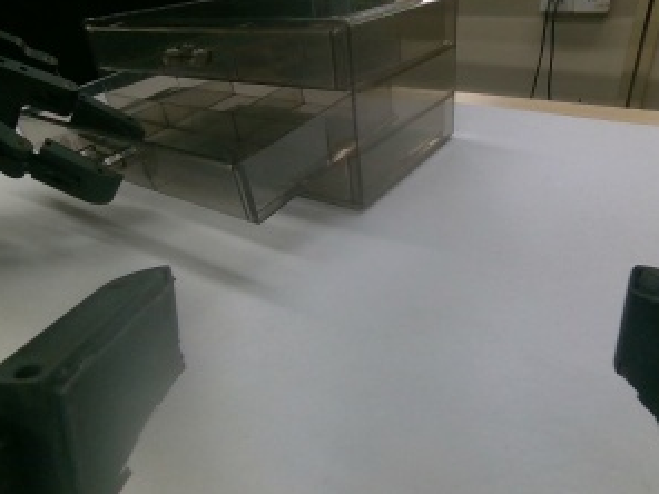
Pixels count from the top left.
The spot at (279, 223) or the spot at (301, 479), which one's closer?
a. the spot at (279, 223)
b. the spot at (301, 479)
Answer: b.
More than 460 mm between the camera and the spot at (116, 43)?
a. Yes
b. No
Answer: b.
Which is the closer of the two, the spot at (172, 174) or the spot at (246, 125)?
a. the spot at (246, 125)
b. the spot at (172, 174)
Answer: b.
Give the depth of the spot at (591, 181) relative to the camera.
a. 185 mm
b. 280 mm
Answer: b.
Give me the range from the camera to the spot at (288, 152).
a. 225 mm
b. 1050 mm
c. 486 mm
d. 2268 mm
Answer: a.
Based on this photo, what's the distance between the spot at (116, 43) and the spot at (246, 125)?
a. 118 mm
b. 67 mm
Answer: a.
